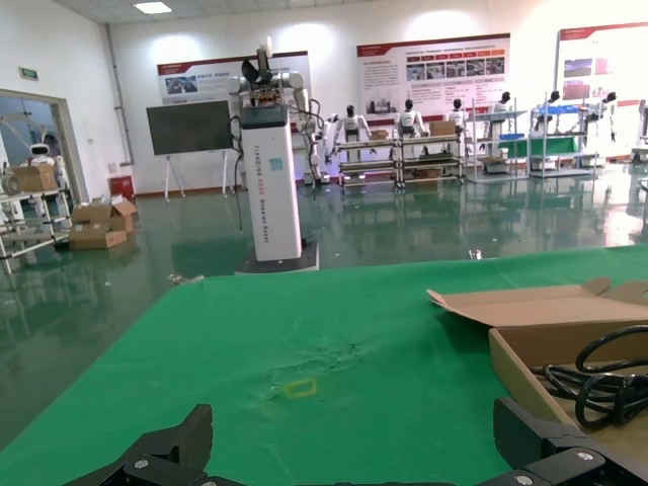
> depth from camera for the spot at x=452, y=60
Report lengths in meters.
6.35
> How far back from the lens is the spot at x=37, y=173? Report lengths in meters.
4.51
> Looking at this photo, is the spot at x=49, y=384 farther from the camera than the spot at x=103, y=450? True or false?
true
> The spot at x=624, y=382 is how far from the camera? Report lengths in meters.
0.40
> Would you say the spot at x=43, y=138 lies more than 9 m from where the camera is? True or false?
false
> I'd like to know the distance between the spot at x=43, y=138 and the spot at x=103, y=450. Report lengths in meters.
6.22
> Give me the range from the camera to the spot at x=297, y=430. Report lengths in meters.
0.43
